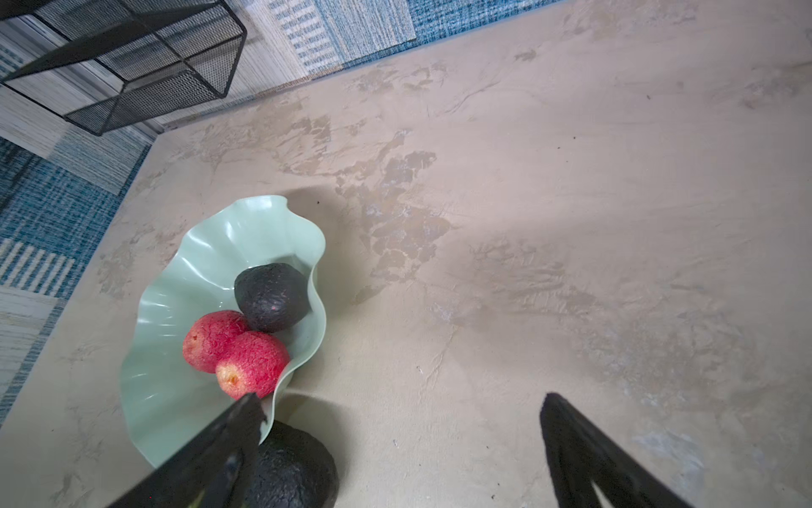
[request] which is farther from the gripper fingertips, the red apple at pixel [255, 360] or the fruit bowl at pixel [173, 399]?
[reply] The fruit bowl
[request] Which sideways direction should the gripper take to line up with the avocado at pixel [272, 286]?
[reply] Left
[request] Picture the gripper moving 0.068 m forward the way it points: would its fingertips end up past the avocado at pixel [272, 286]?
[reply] No
